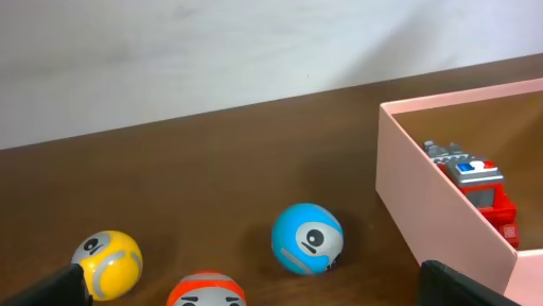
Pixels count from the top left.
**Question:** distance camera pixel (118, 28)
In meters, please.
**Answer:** roughly 0.527 meters

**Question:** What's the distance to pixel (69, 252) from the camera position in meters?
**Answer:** roughly 0.353 meters

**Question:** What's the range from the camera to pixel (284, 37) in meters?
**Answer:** roughly 0.568 meters

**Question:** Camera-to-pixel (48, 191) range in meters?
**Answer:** roughly 0.460 meters

